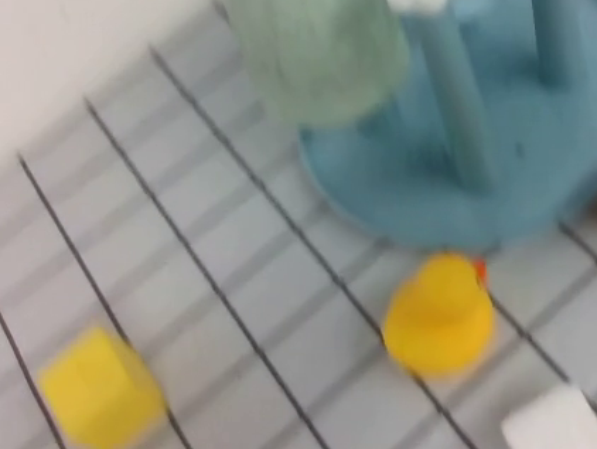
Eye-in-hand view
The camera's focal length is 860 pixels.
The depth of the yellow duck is 37.6cm.
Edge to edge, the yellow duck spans 5.0cm.
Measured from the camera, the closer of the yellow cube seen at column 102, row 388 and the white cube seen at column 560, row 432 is the white cube.
